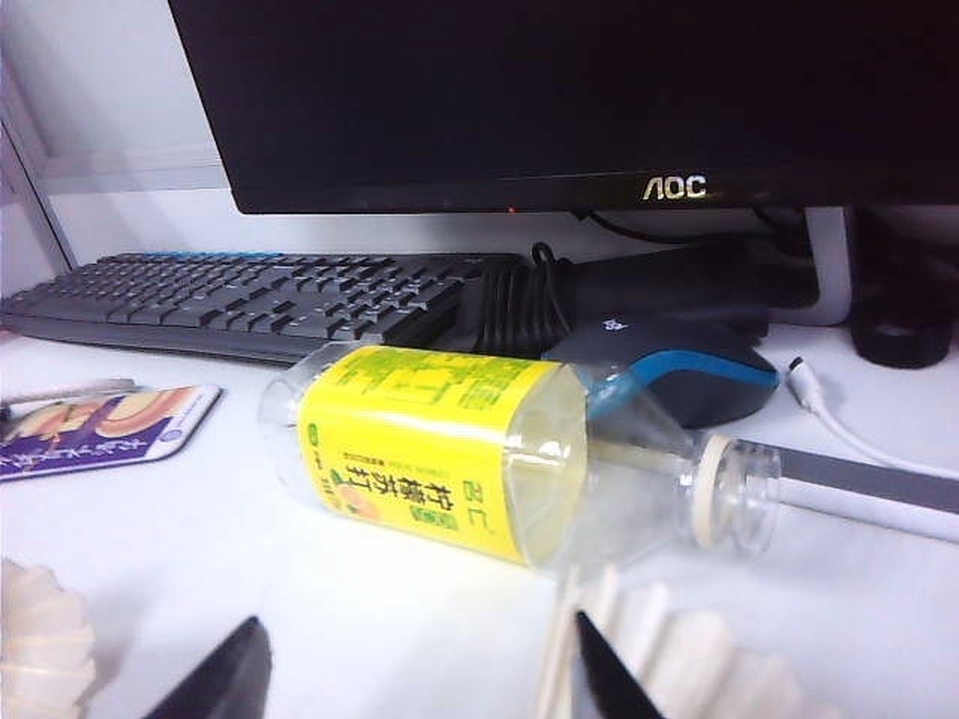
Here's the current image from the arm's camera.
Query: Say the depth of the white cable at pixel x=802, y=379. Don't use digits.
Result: Twenty-seven centimetres.
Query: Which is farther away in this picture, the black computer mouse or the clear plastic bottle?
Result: The black computer mouse.
